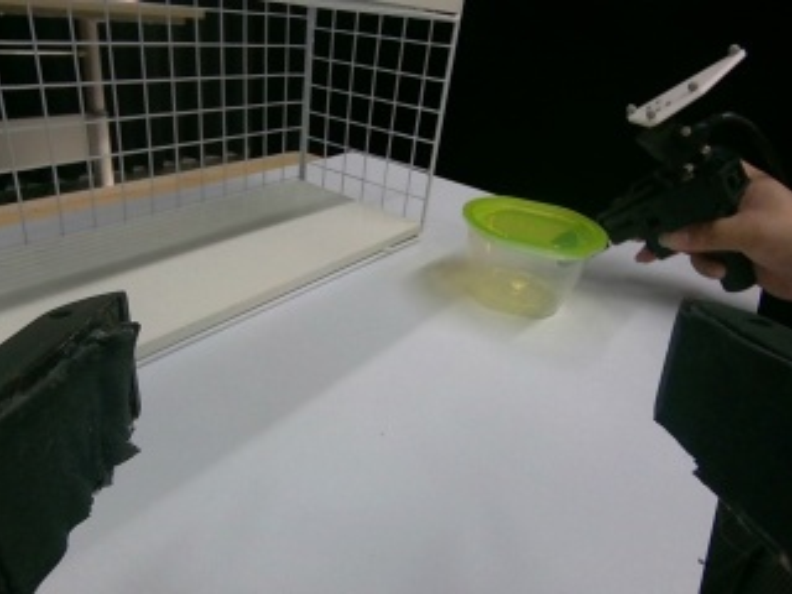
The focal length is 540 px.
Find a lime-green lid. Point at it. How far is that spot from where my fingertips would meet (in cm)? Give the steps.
Where the fingertips would meet: pixel (392, 333), depth ≈ 11.4 cm
Lime-green lid: pixel (530, 226), depth ≈ 43.9 cm
Forward = object depth − fingertip depth = 43.9 − 11.4 = 32.5 cm
Right of the fingertips ≈ 14.1 cm
Down from the fingertips ≈ -6.6 cm
Straight-line distance = √(forward² + right² + down²) = √(32.5² + 14.1² + (-6.6)²) = 36.0 cm
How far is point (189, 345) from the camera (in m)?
0.321
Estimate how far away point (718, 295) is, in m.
0.466
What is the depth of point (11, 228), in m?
0.411
